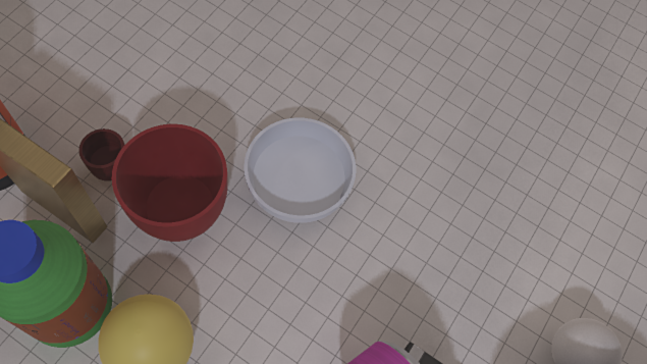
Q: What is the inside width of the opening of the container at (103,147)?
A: Approximately 27 millimetres.
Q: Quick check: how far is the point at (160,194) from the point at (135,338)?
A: Approximately 124 millimetres.
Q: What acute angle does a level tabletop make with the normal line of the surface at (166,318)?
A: Approximately 53°.
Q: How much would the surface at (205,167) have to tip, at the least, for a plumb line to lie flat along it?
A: Approximately 16°.
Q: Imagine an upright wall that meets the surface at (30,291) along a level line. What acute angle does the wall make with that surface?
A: Approximately 34°.
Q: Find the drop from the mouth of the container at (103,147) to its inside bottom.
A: Approximately 20 millimetres.
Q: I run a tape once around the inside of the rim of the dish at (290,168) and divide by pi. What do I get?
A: Approximately 76 millimetres.
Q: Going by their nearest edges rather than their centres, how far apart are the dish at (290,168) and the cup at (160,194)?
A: Approximately 16 millimetres.
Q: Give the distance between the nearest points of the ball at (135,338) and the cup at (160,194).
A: Approximately 37 millimetres.
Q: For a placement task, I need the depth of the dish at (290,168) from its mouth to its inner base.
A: Approximately 17 millimetres.
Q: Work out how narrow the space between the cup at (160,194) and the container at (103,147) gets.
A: Approximately 14 millimetres.
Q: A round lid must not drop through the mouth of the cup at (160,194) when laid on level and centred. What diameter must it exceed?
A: Approximately 67 millimetres.
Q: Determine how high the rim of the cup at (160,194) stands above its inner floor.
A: Approximately 54 millimetres.
